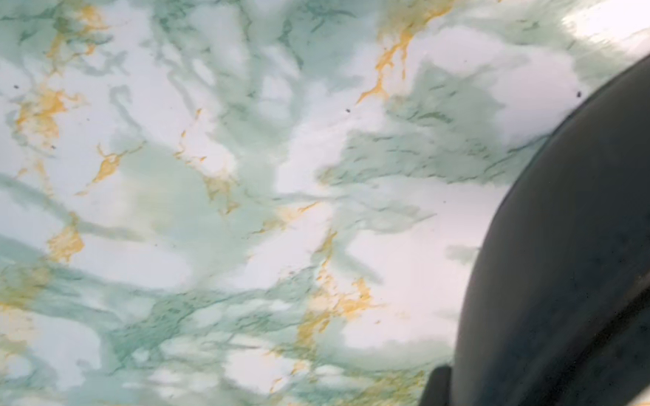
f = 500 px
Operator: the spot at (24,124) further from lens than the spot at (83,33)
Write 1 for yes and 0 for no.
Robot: 1
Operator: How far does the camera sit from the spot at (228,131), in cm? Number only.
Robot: 16.4
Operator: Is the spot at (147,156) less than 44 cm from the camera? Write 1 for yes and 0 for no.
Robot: 1
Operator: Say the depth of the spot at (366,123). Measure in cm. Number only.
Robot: 14.7
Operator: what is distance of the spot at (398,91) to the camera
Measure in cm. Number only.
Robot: 13.5
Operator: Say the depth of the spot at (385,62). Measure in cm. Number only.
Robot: 12.9
